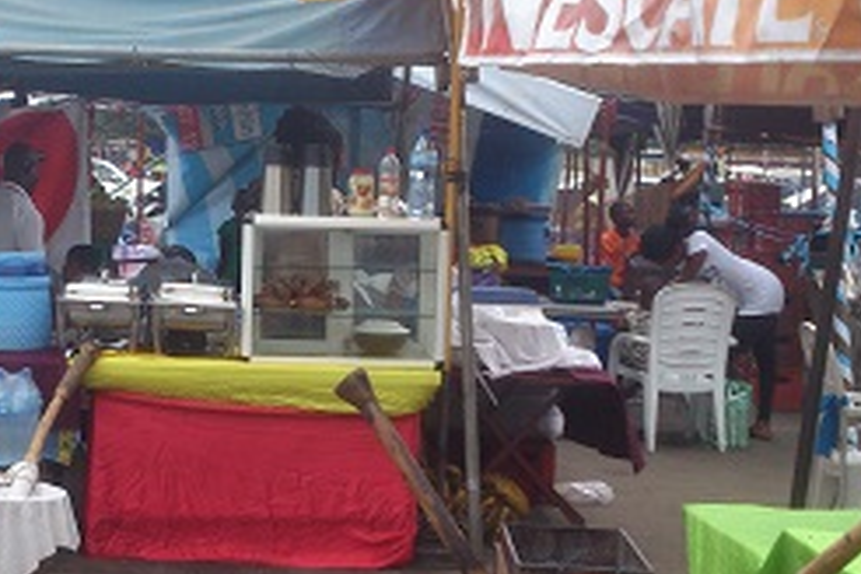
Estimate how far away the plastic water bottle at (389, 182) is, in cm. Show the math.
Opposite edges: (389, 147), (392, 216)
Real span ≈ 32.0 cm
Span in pixels = √((392 - 389)² + (216 - 147)²) = 69 px
Focal length ≈ 1710 px
Distance from the camera = focal length · real span / span in pixels = 1710 · 32.0 / 69 = 793.0 cm
